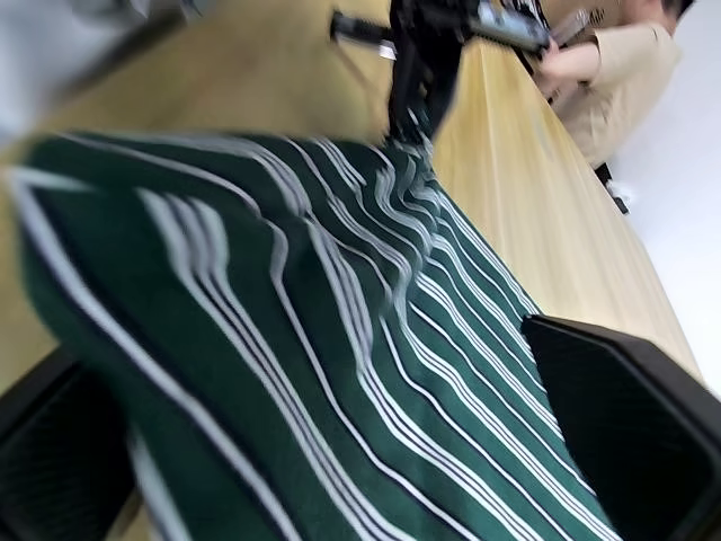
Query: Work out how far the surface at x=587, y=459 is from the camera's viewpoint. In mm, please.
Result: That's 69mm.
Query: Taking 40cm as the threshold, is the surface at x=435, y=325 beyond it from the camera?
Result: no
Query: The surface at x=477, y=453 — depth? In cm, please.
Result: Its depth is about 16.2cm.
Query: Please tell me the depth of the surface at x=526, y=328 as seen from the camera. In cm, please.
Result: 9.2cm or so.
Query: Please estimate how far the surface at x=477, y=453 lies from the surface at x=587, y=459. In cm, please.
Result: I'd say 10.2cm.
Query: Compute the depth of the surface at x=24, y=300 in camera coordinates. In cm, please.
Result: I'd estimate 8.2cm.
